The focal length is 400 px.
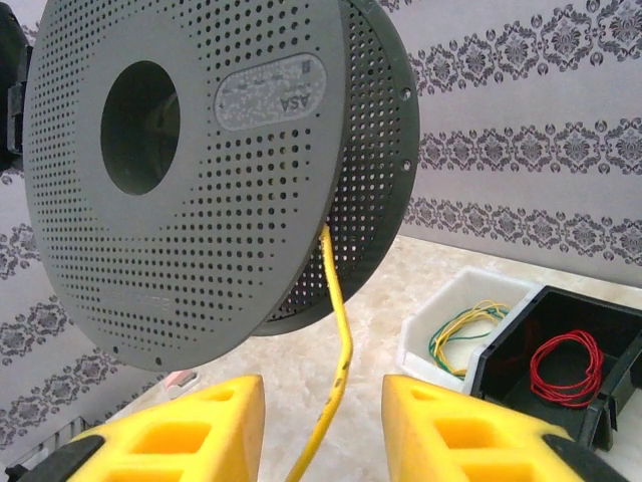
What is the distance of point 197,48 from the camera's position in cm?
14.4

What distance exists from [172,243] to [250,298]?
44mm

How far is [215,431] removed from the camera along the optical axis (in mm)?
66

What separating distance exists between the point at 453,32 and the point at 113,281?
56.5cm

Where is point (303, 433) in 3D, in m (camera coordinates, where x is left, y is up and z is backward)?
(0.025, -0.260, -0.544)

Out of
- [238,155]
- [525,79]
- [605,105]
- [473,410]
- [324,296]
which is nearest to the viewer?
[473,410]

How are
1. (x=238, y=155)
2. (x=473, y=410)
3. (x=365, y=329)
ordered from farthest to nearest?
1. (x=365, y=329)
2. (x=238, y=155)
3. (x=473, y=410)

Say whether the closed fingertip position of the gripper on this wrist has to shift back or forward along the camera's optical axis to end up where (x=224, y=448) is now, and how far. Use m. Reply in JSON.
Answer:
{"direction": "back", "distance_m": 0.032}

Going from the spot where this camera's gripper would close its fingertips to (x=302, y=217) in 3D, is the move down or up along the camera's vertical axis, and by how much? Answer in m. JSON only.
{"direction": "up", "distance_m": 0.044}

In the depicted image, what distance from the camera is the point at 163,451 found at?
0.230 ft

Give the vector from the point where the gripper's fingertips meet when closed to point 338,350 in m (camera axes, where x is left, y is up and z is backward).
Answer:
(-0.028, -0.141, -0.566)

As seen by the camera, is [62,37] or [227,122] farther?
[62,37]

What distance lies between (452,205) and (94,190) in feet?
2.16

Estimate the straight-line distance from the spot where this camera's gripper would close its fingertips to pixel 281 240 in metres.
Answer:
0.05

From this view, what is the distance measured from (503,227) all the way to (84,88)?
25.42 inches

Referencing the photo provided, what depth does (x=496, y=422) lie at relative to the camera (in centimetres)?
6.9

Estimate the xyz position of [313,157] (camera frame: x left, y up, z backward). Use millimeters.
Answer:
(2, 27, -120)

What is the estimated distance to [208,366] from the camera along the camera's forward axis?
763mm

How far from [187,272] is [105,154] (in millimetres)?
75

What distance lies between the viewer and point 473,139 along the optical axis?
0.62 m

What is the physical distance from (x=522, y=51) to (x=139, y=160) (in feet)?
1.65

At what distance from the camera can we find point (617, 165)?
480mm

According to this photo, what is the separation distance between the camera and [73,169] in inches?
7.38

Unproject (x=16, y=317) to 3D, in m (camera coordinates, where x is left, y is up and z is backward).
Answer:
(0.544, -0.130, -0.697)

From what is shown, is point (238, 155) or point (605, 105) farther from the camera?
point (605, 105)

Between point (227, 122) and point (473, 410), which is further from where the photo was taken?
point (227, 122)

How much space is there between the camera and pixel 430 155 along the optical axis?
2.335ft
